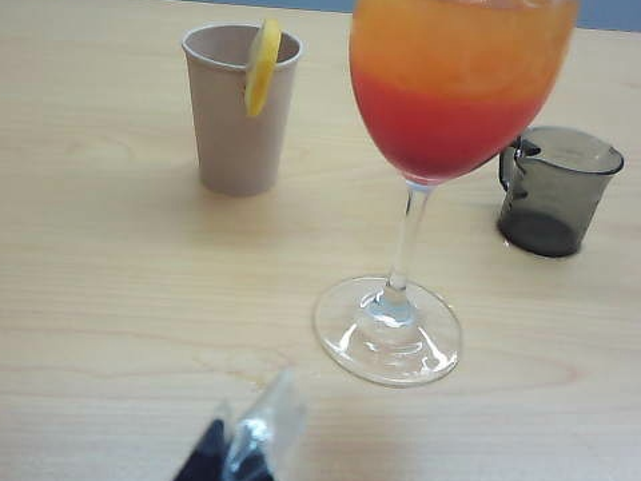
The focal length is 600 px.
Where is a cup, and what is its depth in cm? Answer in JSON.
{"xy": [238, 114], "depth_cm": 35.1}
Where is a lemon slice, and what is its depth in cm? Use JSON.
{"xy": [263, 66], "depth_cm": 30.9}
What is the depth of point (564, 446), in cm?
25.4
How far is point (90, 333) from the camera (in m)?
0.285
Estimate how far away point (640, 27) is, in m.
0.779
